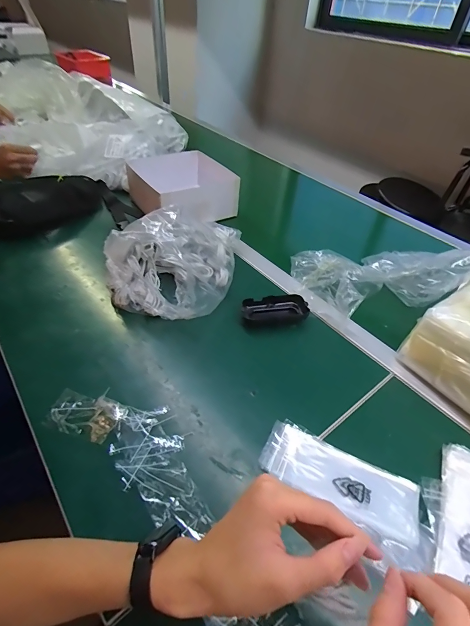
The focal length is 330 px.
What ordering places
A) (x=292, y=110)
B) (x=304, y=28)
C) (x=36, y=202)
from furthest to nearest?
(x=292, y=110), (x=304, y=28), (x=36, y=202)

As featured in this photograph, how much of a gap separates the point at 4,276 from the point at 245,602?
61.9 centimetres

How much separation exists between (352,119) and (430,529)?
6.797 feet

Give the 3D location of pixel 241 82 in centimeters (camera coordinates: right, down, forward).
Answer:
(3.1, -118.5, 171.1)

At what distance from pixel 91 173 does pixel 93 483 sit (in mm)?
797

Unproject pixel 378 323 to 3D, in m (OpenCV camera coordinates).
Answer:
(0.255, 0.019, 0.589)

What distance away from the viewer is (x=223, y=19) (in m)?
1.52

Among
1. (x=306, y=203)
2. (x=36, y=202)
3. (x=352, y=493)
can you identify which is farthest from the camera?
(x=306, y=203)

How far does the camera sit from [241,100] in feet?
5.69

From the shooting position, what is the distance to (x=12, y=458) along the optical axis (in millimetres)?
949

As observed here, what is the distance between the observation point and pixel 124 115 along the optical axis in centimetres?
112.4

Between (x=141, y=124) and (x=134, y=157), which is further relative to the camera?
(x=141, y=124)

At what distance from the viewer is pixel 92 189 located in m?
0.83

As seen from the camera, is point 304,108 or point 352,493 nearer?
point 352,493

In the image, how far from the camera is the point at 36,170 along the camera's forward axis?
80.0cm

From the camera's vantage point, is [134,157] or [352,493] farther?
[134,157]

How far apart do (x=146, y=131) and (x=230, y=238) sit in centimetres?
68.4

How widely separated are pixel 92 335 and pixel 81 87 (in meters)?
1.10

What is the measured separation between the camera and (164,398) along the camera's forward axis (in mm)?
454

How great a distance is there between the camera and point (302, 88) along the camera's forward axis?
73.16 inches

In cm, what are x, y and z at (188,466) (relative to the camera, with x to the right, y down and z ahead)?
(-5.4, 18.0, 39.0)

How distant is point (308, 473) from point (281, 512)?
177 mm

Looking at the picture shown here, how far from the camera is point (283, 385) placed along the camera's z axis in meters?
0.53
